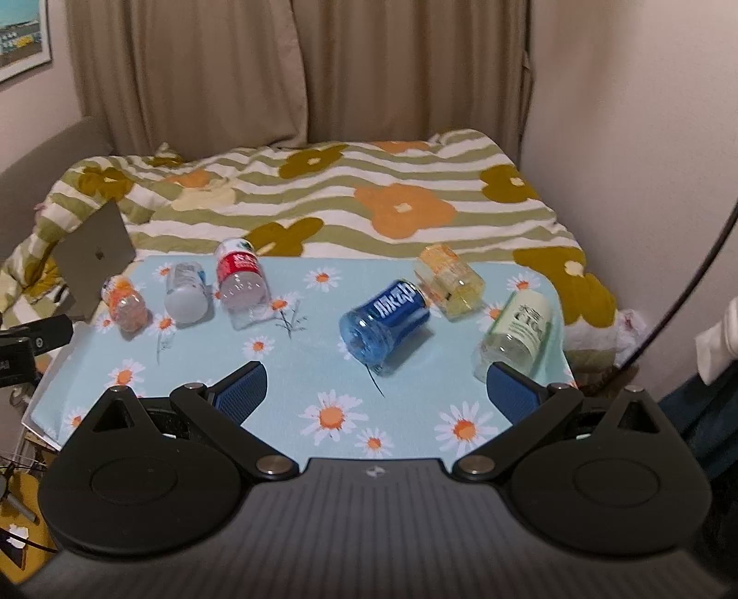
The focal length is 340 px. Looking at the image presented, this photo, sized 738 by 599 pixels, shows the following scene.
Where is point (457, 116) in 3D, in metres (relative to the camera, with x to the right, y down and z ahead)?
(0.397, -0.783, 1.451)

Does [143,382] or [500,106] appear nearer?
[143,382]

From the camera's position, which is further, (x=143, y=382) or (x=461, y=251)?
(x=461, y=251)

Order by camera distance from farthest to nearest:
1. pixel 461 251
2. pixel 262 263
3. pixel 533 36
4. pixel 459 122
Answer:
pixel 459 122 → pixel 533 36 → pixel 461 251 → pixel 262 263

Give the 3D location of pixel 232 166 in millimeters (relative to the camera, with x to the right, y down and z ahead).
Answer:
(-567, -472, 1252)

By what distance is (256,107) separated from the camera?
130.5cm

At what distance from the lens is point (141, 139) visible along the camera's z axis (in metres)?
1.365

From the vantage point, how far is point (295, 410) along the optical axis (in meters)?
0.329

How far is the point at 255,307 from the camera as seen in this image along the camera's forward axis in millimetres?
424

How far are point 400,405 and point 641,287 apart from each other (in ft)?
2.436

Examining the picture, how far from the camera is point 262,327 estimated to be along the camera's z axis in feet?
1.365

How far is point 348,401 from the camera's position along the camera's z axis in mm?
338

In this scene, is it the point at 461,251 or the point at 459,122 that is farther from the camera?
the point at 459,122

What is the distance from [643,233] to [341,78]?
4.242ft

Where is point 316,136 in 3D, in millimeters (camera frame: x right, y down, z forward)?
(-254, -653, 1422)

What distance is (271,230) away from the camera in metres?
0.907

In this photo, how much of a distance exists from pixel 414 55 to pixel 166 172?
1.200m

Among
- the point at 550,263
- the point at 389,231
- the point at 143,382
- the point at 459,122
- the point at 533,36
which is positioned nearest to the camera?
the point at 143,382

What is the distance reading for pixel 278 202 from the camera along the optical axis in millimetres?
1034

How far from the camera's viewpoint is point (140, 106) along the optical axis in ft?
4.135

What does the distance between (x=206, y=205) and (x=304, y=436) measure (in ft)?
3.078

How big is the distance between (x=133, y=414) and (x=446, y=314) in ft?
1.283

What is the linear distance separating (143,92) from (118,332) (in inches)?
58.89
